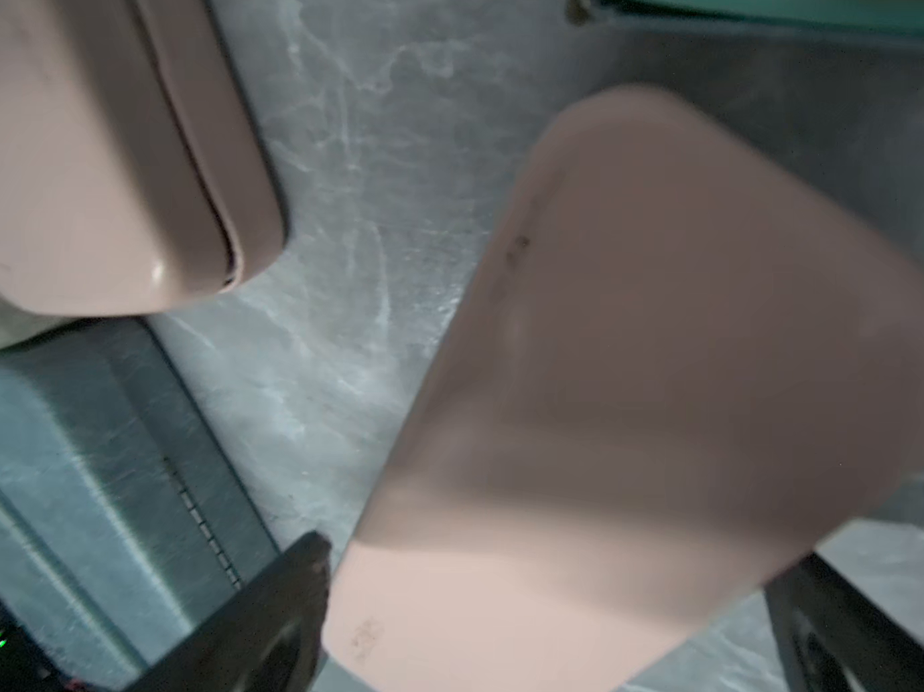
Relative to the jaws, the side-to-side position of the beige case at (x=56, y=102) is 3.3 inches left.
In the pointing direction, the distance still to close between the jaws and the beige case at (x=56, y=102) is 0.9 inches.
